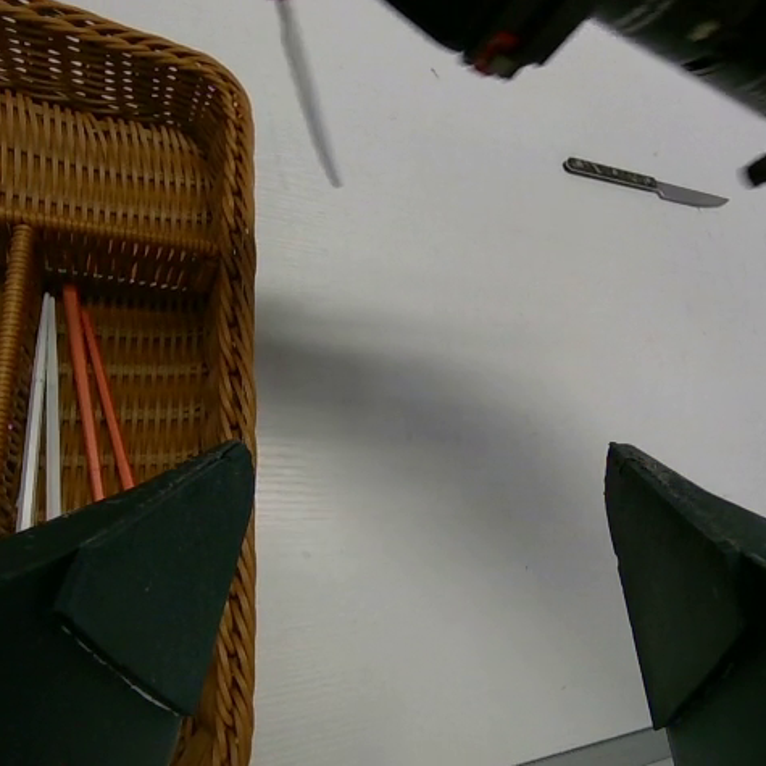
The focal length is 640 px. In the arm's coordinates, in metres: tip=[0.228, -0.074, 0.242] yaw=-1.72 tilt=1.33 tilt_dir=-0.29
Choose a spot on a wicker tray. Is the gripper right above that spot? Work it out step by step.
Wicker tray: at (100, 137)
Spot straight below the gripper: (220, 567)
Error right in the image ≈ -0.106 m
Error up in the image ≈ 0.235 m
Image right, in the arm's axes = (cos(yaw), sin(yaw)) = (cos(-1.72), sin(-1.72)) = (-0.149, -0.989)
Image up, in the arm's axes = (-sin(yaw), cos(yaw)) = (0.989, -0.149)
Move = error right × image right + error up × image up = -0.106 × (-0.149, -0.989) + 0.235 × (0.989, -0.149) = (0.248, 0.070) m
Target = tip + move = (0.228, -0.074) + (0.248, 0.070) = (0.476, -0.004) m
Distance to move = √(0.248² + 0.070²) = 0.258 m
Lined up (within 0.02 m)? 0.258 ≥ 0.02, so no
